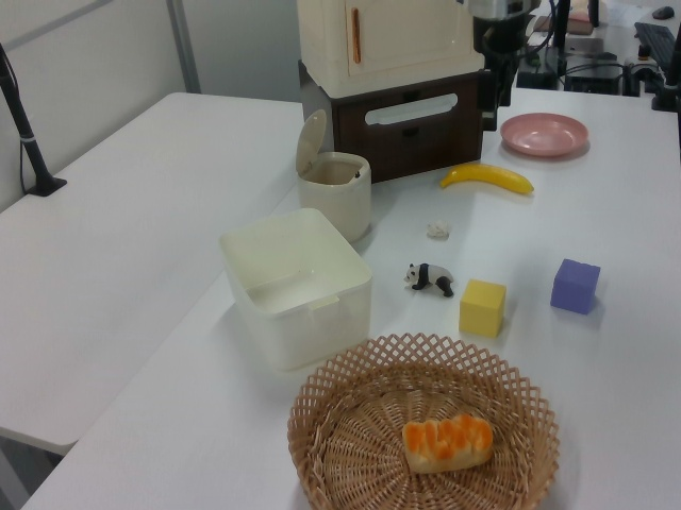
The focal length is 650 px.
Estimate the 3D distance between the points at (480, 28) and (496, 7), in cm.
4.2
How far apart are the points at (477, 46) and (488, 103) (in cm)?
8.7
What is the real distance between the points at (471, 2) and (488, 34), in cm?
5.1
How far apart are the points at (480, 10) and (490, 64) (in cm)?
8.1
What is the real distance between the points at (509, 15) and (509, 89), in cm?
16.6
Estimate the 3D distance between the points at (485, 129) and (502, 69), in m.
0.092
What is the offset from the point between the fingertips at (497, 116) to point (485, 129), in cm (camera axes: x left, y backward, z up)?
2.6, 3.3, -2.7
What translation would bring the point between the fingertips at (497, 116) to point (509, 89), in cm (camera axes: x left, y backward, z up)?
-2.2, -1.1, 4.6
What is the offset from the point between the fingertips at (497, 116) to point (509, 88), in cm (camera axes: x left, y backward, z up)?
-2.1, -1.0, 4.7
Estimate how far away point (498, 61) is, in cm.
95.8
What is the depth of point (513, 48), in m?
0.947
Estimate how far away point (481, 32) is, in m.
0.945
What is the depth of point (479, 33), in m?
0.948
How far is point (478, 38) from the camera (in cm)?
95.5
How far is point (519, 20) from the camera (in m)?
0.931
